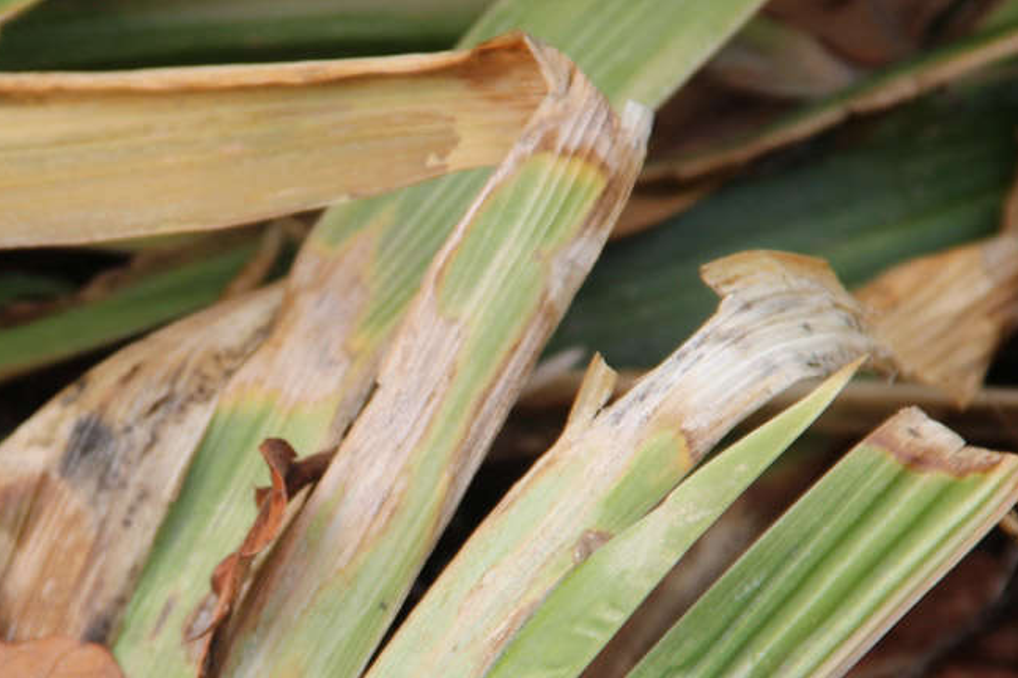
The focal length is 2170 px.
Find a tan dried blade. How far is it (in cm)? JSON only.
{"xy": [104, 469], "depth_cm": 31.8}
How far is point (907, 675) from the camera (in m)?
0.37
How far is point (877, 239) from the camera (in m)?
0.38
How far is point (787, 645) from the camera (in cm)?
28.3
